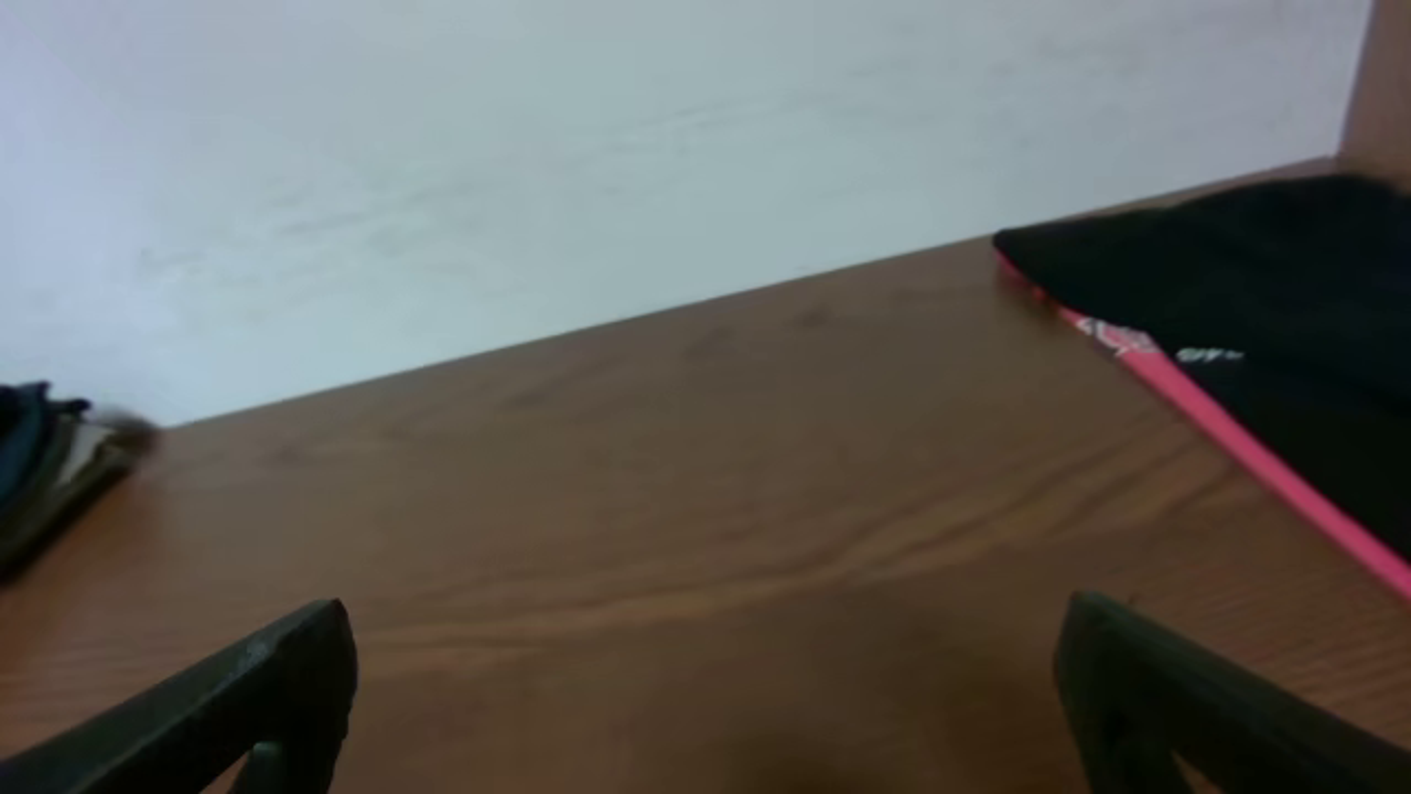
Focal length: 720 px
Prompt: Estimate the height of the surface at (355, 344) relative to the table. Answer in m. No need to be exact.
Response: 0.04

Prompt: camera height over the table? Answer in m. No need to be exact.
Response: 0.25

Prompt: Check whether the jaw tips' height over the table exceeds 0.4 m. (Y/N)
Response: N

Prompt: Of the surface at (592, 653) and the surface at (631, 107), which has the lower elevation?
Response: surface at (592, 653)

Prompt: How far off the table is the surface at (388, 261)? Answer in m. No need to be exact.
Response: 0.10

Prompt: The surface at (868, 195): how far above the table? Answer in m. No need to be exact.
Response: 0.06

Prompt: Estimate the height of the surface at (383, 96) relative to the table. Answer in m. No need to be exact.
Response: 0.22

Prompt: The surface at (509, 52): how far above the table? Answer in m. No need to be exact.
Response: 0.22

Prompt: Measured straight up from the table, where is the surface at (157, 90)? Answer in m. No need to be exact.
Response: 0.26

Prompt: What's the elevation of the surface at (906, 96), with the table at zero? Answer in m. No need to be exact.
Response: 0.13

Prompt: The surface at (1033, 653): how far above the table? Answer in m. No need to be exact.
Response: 0.00

